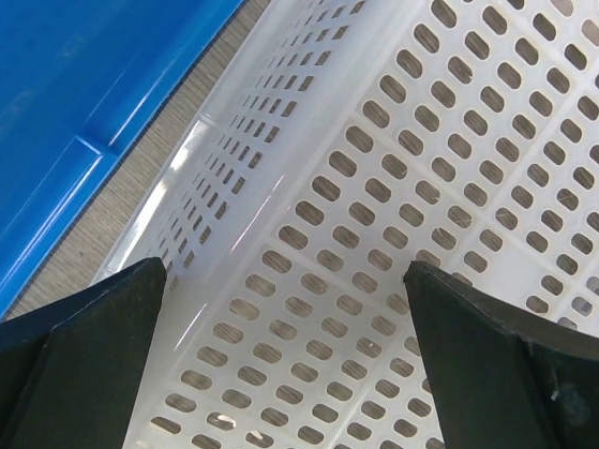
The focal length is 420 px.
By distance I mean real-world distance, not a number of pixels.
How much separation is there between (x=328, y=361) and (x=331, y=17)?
11.6 centimetres

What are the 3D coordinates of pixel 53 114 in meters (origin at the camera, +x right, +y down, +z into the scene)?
(-0.120, -0.054, 0.201)

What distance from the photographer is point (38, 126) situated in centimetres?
20.0

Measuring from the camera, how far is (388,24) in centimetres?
11.7

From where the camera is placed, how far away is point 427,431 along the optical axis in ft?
0.495

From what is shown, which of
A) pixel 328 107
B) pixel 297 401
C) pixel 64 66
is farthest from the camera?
pixel 64 66

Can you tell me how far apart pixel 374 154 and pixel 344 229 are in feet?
0.078

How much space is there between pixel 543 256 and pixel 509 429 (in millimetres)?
80

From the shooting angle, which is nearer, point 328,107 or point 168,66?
point 328,107

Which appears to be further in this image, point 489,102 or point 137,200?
point 137,200

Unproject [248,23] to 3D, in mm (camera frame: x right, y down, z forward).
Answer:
(-26, -101, 209)

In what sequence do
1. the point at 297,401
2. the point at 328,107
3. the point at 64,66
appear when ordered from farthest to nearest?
the point at 64,66 > the point at 297,401 > the point at 328,107

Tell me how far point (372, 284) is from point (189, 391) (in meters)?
0.064

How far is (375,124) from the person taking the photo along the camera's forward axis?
0.396 feet

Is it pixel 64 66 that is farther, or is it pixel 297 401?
pixel 64 66

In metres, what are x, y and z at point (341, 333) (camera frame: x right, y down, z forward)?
(0.013, 0.035, 0.134)

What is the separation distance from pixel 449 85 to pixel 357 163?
3.6cm

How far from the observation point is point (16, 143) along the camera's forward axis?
7.88 inches

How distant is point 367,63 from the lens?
0.117 meters

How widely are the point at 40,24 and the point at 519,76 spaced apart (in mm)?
205

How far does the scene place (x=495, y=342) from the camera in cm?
8.7

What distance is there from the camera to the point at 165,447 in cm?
13.0

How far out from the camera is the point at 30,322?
0.088 m
